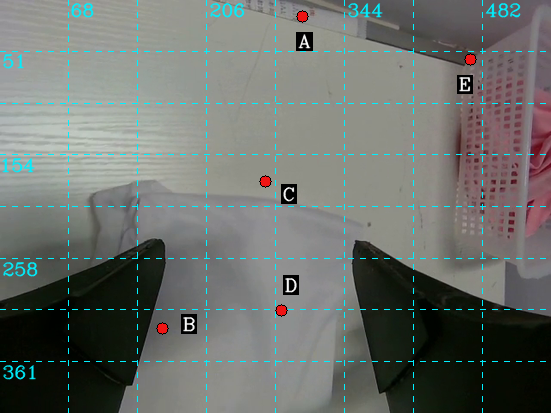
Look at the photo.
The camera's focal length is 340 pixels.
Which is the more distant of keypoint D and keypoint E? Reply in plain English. Measured from the camera, the farther of keypoint D and keypoint E is keypoint E.
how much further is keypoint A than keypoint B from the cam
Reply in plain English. Compared with keypoint B, keypoint A is farther from the lens by 6.1 cm.
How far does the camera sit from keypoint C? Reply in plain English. In this image, the depth of keypoint C is roughly 32.2 cm.
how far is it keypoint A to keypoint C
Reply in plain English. A string stretched from keypoint A to keypoint C would measure 17.4 cm.
